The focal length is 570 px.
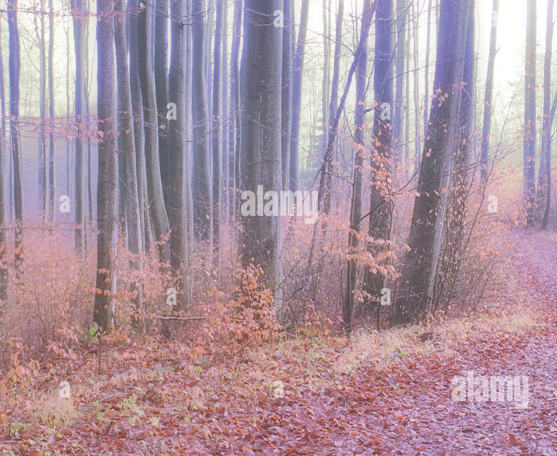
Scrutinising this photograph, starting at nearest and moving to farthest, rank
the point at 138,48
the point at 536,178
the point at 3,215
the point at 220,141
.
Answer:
1. the point at 138,48
2. the point at 3,215
3. the point at 220,141
4. the point at 536,178

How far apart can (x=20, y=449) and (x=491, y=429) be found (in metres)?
4.37

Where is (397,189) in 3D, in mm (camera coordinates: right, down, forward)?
(2301, -748, 10989)

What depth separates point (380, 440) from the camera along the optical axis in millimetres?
5403

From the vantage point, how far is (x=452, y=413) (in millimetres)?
6097

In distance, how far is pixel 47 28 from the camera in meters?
24.0

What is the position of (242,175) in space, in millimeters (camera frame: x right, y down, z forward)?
(-548, -784, 8540)

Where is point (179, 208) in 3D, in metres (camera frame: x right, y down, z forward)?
(-1.86, -0.36, 10.66)

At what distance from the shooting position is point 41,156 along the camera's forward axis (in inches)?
995

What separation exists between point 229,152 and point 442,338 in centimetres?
1360

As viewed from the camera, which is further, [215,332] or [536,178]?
[536,178]

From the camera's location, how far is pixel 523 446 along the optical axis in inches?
200

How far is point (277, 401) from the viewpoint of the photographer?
6375mm

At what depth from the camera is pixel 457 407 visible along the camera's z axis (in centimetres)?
631

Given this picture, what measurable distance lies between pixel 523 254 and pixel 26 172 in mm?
57486

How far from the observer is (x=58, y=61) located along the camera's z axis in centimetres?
3289

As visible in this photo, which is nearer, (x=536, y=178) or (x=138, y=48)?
(x=138, y=48)

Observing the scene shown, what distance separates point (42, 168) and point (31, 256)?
11.4 metres

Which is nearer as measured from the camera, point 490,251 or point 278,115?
point 278,115

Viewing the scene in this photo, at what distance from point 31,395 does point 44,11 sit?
4687mm

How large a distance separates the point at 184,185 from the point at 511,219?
31.8ft

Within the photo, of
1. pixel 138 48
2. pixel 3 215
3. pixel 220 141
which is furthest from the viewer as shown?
pixel 220 141

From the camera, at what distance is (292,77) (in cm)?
1596
